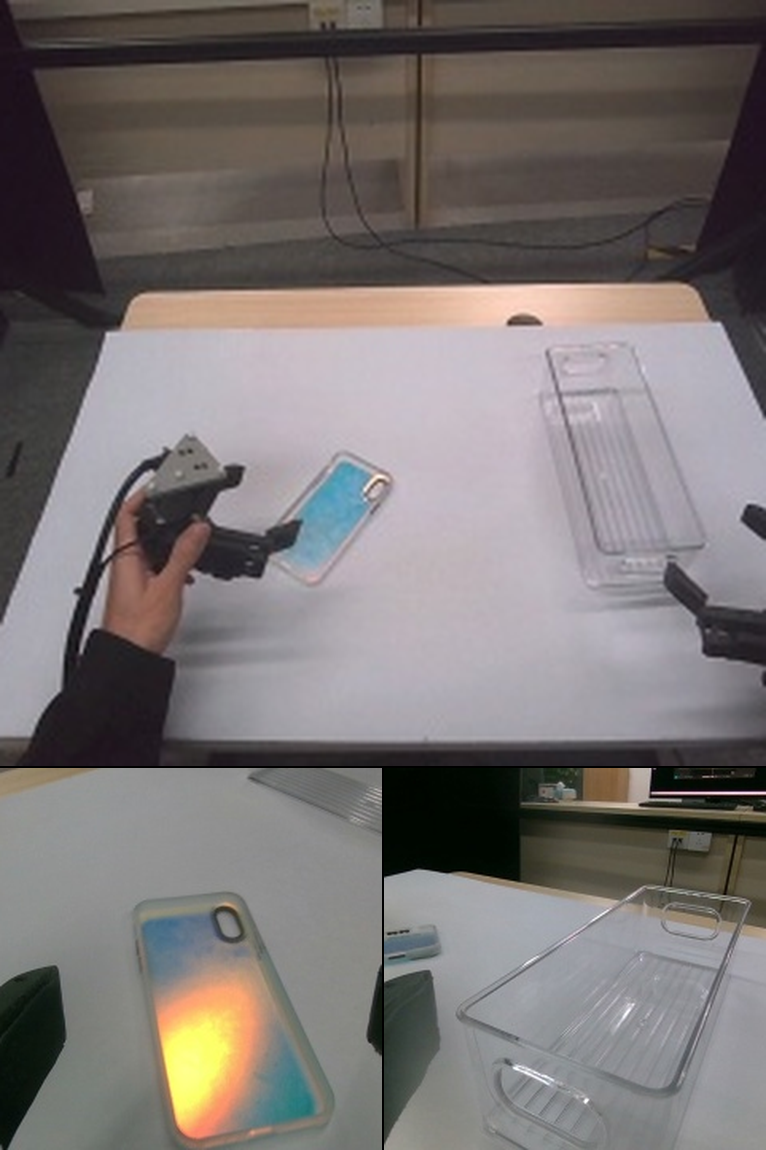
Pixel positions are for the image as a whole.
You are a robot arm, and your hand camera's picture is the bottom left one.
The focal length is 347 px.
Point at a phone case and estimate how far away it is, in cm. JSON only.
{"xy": [225, 1013], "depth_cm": 18.8}
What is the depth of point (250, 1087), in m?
0.16
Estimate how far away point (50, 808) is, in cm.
31.0
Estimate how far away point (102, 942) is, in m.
0.22
